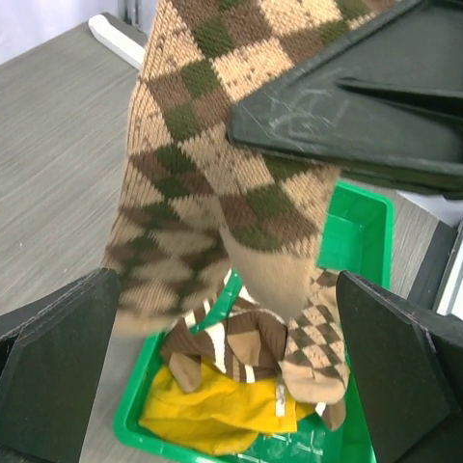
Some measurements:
Measured horizontally, which side edge of the photo is a shorter distance from the green tray at [356, 245]: left or right?

right

Suppose the green tray at [356, 245] and a cup placed at the exact middle of the image trade positions. Which way does the cup travel, left or right?

right

